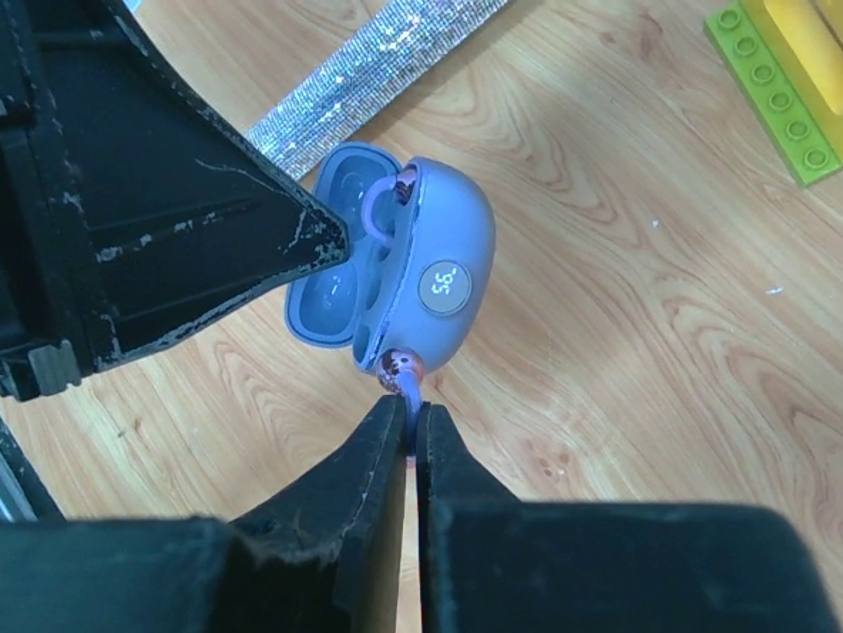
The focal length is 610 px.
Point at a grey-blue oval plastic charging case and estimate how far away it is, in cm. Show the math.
Position in the image: (399, 298)
Edges: (366, 373), (420, 158)
Span in pixels = sqrt((420 - 366)^2 + (373 - 158)^2) = 222 px
True span: about 6.1 cm
Depth = focal length * true span / span in pixels = 610 * 6.1 / 222 = 16.8 cm
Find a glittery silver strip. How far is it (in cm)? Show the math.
Position in the image: (415, 32)
Edges: (351, 37), (398, 93)
Span in pixels = sqrt((398 - 351)^2 + (93 - 37)^2) = 73 px
True span: about 3.7 cm
Depth = focal length * true span / span in pixels = 610 * 3.7 / 73 = 30.9 cm
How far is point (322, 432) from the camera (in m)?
0.358
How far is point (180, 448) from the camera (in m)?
0.387
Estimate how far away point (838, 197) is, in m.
0.283
